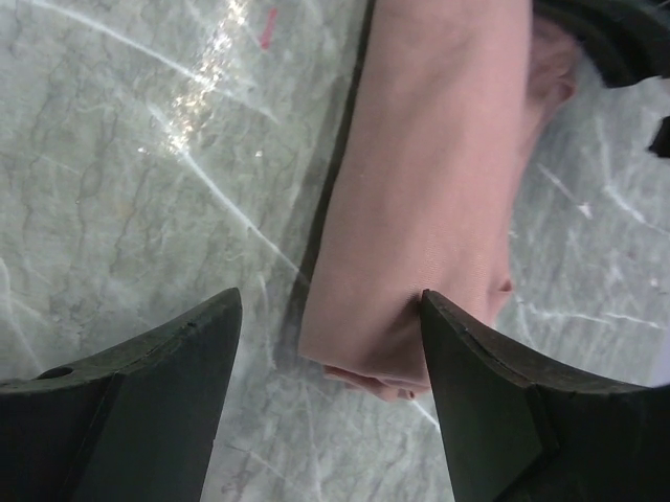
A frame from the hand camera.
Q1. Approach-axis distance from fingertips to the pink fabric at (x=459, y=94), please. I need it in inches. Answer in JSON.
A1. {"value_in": 2.8}

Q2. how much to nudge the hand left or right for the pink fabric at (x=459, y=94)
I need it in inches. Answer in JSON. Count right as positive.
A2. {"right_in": 2.0}

